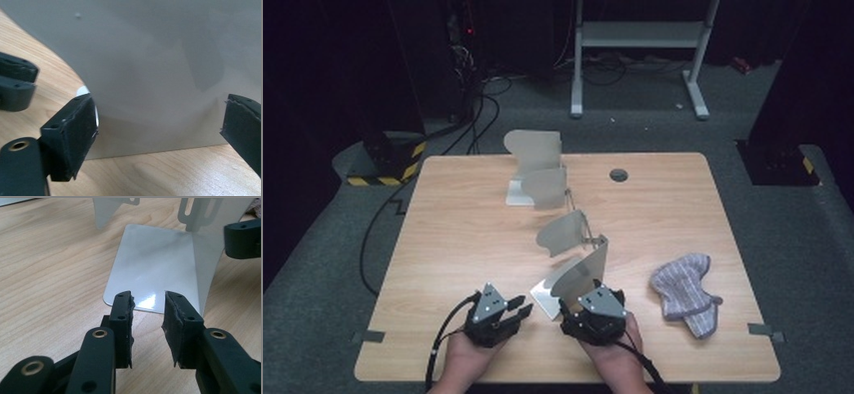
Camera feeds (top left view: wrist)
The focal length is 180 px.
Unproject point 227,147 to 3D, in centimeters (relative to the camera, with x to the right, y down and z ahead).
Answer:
(8.6, 4.4, 14.9)

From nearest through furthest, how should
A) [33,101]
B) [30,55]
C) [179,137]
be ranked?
[179,137], [33,101], [30,55]

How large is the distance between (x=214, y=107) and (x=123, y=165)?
0.081 metres

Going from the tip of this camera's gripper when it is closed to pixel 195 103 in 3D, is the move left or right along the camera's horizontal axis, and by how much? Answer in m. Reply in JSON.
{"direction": "right", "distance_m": 0.019}

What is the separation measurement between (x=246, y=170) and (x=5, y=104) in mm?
186

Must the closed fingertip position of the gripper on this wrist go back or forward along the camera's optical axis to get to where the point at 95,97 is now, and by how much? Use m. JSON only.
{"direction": "back", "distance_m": 0.023}

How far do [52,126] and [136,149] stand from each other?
0.281ft

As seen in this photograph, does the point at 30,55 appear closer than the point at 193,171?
No

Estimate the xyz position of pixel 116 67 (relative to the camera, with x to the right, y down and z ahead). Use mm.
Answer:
(-6, -14, 79)

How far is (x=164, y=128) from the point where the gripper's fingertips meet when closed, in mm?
14

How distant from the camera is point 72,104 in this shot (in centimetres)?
8.4

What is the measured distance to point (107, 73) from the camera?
81 mm

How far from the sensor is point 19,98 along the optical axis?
0.412 feet

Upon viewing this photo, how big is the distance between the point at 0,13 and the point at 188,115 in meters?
0.358

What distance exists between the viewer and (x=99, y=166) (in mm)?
138

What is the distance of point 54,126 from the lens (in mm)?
68

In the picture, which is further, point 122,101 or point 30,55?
point 30,55

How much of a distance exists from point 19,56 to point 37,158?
220 millimetres

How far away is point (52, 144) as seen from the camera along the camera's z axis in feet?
0.218

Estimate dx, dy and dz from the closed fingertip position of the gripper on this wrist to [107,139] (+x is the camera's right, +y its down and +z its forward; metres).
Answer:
(-0.032, 0.019, 0.001)

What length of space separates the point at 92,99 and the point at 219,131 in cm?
9.8

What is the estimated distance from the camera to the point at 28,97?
0.129 m

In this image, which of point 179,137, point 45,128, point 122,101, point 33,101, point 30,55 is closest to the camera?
point 45,128

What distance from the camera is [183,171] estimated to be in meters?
0.136

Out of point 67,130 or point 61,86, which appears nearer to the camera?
point 67,130

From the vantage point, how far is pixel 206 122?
0.118 metres

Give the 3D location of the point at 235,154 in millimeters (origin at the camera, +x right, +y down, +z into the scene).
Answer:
(90, 48, 145)
